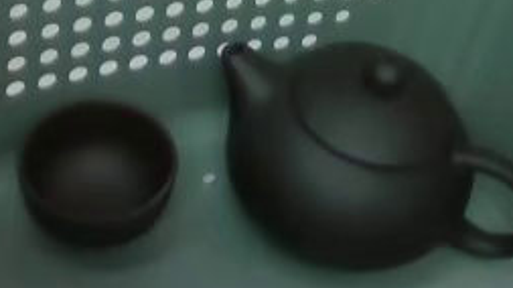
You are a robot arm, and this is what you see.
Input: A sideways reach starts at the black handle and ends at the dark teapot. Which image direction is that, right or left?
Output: left
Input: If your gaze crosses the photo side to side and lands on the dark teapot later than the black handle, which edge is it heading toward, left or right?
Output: left
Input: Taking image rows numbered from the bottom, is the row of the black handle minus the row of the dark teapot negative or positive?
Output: negative
